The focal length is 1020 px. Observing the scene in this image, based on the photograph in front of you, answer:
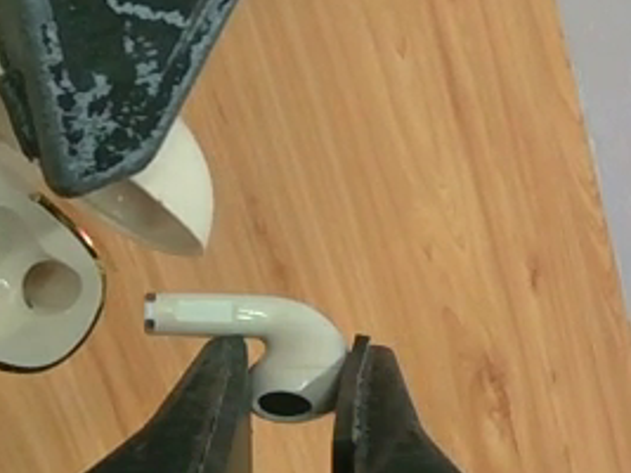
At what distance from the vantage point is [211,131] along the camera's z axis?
1.181 feet

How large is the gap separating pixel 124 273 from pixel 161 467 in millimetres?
239

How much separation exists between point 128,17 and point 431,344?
0.362 meters

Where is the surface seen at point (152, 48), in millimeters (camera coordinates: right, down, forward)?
(-18, -20, 110)

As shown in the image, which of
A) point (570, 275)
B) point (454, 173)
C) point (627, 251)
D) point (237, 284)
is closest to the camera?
point (237, 284)

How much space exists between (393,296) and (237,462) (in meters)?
0.342

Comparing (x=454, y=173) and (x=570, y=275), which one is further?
(x=570, y=275)

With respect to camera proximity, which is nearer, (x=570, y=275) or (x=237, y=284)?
(x=237, y=284)

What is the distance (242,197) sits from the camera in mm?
369

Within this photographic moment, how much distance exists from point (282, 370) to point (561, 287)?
440 mm

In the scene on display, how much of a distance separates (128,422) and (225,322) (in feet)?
0.646

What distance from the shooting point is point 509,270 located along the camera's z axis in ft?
1.667

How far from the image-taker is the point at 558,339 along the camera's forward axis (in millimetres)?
541

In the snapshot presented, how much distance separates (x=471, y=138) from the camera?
0.486m

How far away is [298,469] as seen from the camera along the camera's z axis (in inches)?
3.71

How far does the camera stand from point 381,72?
17.20 inches

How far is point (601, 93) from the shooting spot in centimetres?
56.2

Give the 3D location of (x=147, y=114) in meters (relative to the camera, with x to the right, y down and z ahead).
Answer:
(-0.018, -0.013, 0.112)

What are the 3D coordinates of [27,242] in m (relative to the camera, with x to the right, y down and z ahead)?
(-0.037, 0.001, 0.132)

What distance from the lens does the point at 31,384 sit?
302mm

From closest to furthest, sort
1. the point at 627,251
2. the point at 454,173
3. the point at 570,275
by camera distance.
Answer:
the point at 454,173 → the point at 570,275 → the point at 627,251

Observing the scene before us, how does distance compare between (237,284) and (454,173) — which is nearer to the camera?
(237,284)
